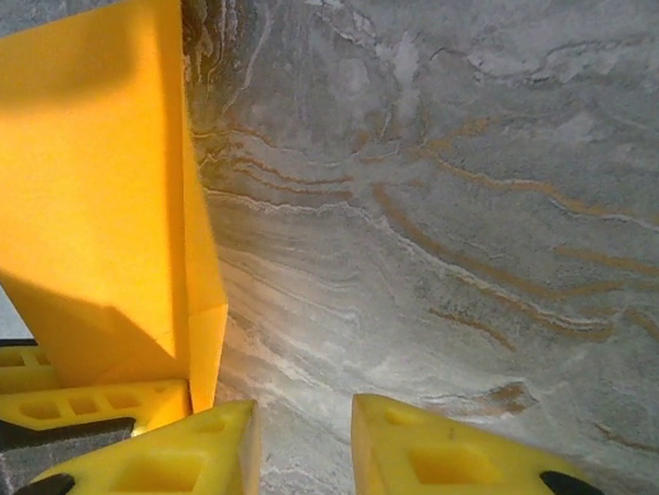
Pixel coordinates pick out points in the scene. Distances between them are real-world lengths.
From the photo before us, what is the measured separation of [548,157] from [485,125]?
1.3 centimetres

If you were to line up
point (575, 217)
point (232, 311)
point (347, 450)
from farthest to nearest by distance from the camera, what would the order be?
point (232, 311)
point (347, 450)
point (575, 217)

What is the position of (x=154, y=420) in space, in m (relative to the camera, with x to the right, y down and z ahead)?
(-0.050, 0.050, 0.141)

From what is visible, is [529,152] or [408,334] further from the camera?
[408,334]

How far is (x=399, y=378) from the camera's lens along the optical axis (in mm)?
116

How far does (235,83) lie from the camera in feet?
0.446

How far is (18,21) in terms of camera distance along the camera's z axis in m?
0.229

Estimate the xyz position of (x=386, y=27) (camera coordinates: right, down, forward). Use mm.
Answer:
(12, -46, 104)

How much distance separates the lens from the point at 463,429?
78 millimetres

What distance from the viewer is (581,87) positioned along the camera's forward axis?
0.083 metres

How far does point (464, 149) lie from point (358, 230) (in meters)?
0.031

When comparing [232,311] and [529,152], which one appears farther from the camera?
[232,311]

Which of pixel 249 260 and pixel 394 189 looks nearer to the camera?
pixel 394 189

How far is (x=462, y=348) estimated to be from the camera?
0.104 metres

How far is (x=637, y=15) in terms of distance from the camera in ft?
0.251

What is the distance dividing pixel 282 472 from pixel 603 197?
11.6 cm

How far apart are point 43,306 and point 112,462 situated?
0.092 metres

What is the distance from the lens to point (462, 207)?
100 millimetres

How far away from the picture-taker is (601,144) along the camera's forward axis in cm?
8.2

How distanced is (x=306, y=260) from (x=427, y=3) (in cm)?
6.6

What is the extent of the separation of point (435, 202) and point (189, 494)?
0.070 m

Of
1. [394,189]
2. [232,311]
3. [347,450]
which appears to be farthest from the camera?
[232,311]

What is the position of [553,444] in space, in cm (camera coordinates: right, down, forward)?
(4.2, 3.7, 9.6)
